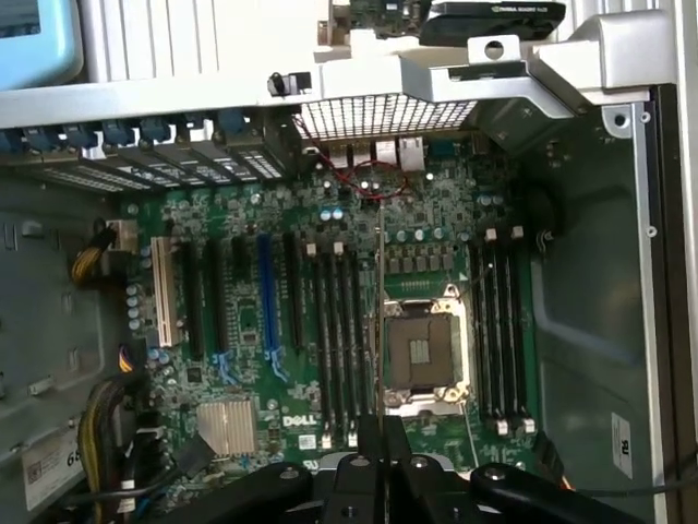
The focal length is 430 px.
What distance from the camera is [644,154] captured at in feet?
0.615

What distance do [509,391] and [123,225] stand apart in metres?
0.329

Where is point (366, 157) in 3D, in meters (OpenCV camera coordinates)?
(0.014, -0.083, 0.326)

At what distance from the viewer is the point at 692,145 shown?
0.608 ft

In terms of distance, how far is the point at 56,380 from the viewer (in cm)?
27.3

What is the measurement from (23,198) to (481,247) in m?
0.312

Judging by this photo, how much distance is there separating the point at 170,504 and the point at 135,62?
369 mm

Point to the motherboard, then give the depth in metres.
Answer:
[273,370], 0.347 metres

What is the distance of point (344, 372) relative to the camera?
0.344m

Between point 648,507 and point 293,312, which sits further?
point 293,312

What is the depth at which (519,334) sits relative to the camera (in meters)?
0.338

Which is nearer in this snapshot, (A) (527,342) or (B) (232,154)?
(B) (232,154)

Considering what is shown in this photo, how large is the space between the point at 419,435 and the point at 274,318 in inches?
5.91

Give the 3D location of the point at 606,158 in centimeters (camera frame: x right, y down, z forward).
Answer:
(13.5, -5.6, 22.1)

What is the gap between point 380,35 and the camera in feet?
1.042

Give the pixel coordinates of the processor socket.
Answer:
[422,354]

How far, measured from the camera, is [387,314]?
0.340 metres

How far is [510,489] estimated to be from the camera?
0.094 m

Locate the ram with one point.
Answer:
(378, 317)

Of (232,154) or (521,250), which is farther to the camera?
(521,250)
